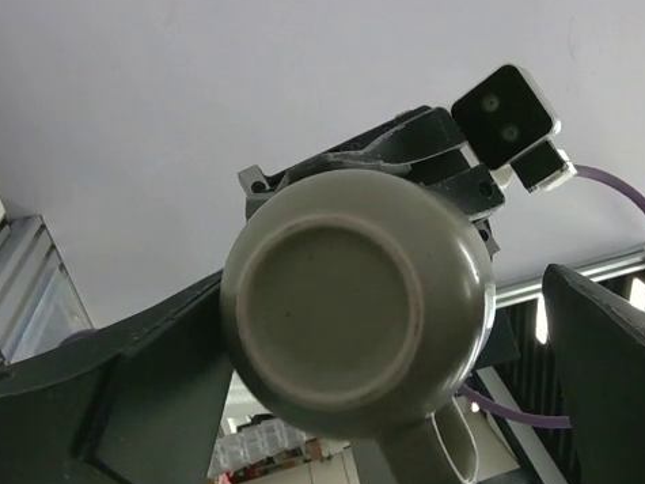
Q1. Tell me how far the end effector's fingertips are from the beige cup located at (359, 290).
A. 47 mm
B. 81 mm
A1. A

